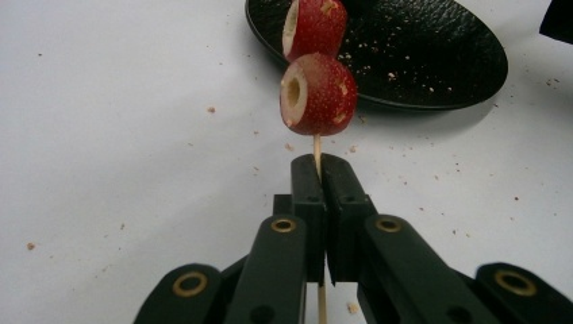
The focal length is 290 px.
3D distance between point (x=537, y=250) and point (x=49, y=261) - 23 centimetres
sensor-to-point (x=537, y=250) distance - 15 centimetres
distance from camera to point (x=314, y=96) - 8 centimetres
point (x=550, y=58) / point (x=456, y=261) distance - 27 centimetres
point (x=314, y=96) to point (x=479, y=41) dist - 24 centimetres
